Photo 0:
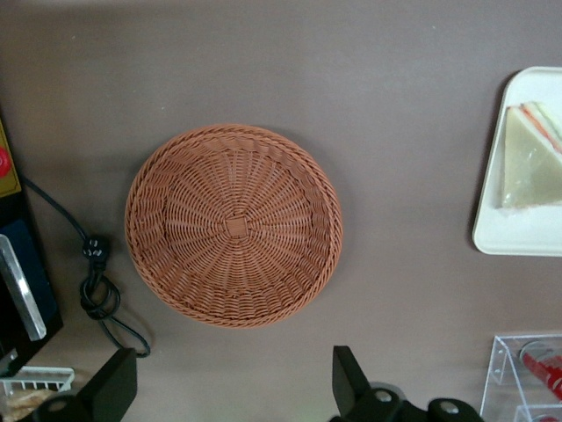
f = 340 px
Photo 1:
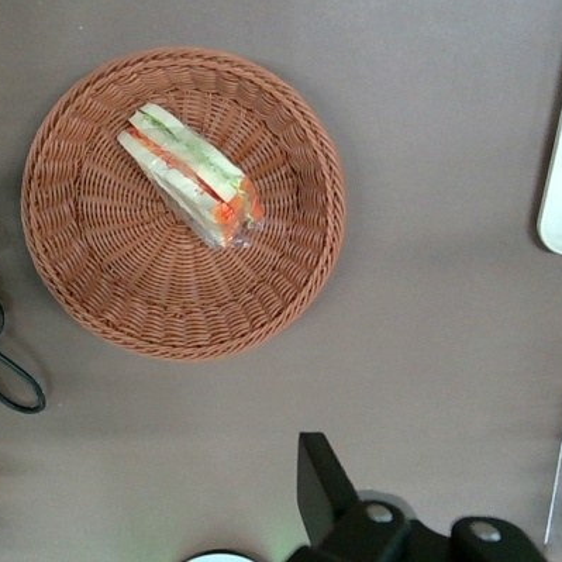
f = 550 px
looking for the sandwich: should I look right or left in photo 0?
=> right
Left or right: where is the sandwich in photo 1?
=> left
